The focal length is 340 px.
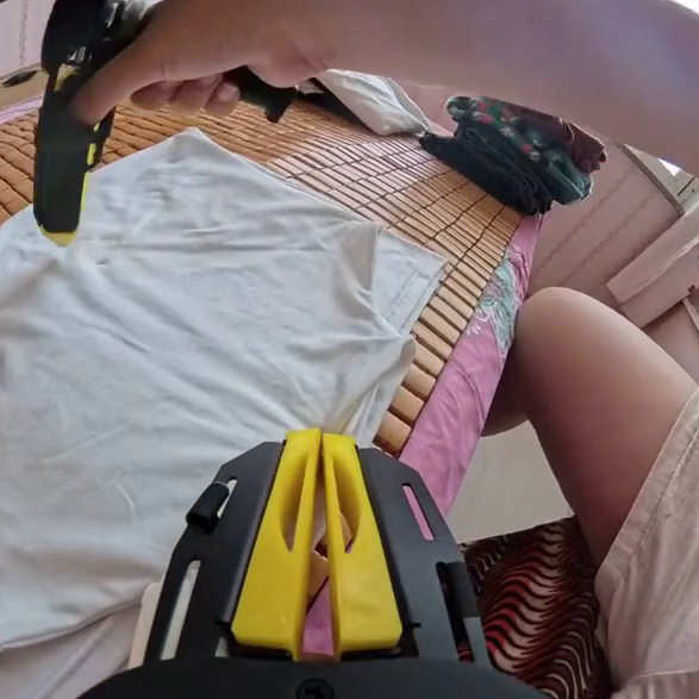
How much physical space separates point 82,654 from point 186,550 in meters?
0.106

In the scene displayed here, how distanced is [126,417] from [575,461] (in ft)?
1.233

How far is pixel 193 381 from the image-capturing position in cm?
17.2

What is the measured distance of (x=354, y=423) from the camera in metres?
0.186

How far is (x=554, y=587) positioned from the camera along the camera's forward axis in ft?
0.734

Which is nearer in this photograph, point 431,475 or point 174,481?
point 174,481

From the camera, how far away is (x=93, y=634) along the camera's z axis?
3.10 inches

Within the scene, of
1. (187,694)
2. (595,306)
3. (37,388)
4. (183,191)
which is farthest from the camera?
(595,306)

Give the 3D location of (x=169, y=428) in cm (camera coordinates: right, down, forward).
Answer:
(-9.1, 3.6, 15.1)

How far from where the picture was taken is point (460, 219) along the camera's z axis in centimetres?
46.4

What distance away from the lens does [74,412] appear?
0.136 metres

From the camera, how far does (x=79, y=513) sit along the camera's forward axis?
10.9cm

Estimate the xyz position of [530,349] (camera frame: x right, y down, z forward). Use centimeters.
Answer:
(21.6, -0.8, 37.4)

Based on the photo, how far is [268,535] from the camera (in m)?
0.070

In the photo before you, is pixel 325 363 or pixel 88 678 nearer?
pixel 88 678

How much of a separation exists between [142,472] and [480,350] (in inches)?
11.20

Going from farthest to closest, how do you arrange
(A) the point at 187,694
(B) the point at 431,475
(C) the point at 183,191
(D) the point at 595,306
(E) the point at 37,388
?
(D) the point at 595,306
(C) the point at 183,191
(B) the point at 431,475
(E) the point at 37,388
(A) the point at 187,694

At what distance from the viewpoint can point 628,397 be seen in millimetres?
256

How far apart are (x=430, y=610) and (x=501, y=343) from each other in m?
0.339

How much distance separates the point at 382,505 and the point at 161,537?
0.108 meters

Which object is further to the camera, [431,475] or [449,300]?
[449,300]

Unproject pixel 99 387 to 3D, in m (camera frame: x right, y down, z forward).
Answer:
(-0.134, 0.014, 0.149)

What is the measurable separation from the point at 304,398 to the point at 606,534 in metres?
0.291
